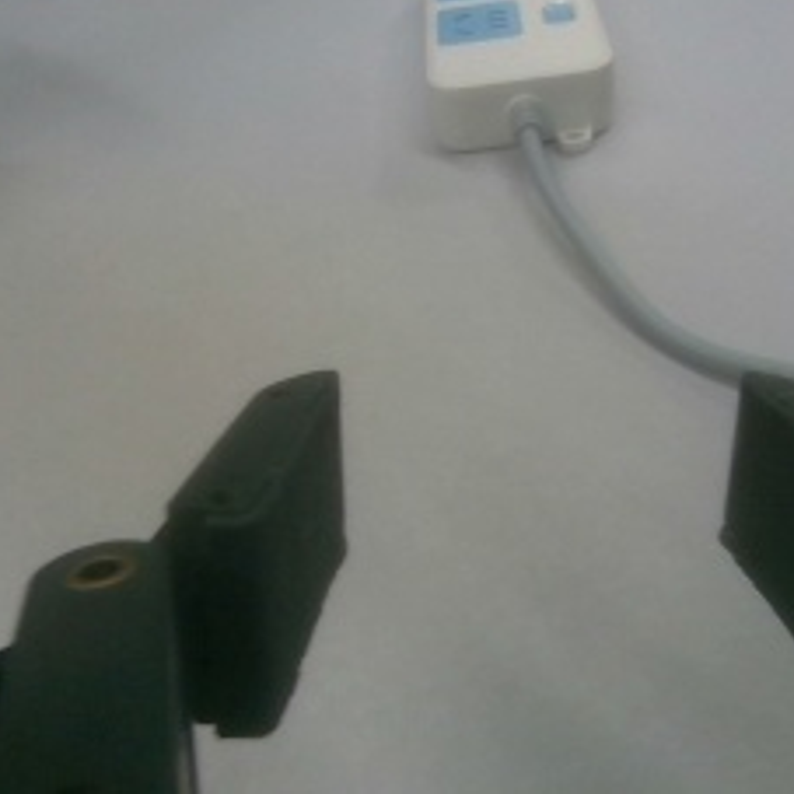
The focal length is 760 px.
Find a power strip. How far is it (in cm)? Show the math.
Pixel: (515, 33)
Opposite edges: (428, 52), (610, 52)
Span in the image = 610 - 428 = 182 px
Actual span ≈ 7.1 cm
Distance = focal length * actual span / span in the image = 760 * 7.1 / 182 = 29.6 cm
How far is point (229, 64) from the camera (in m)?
0.38
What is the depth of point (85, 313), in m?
0.26
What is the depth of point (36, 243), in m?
0.29
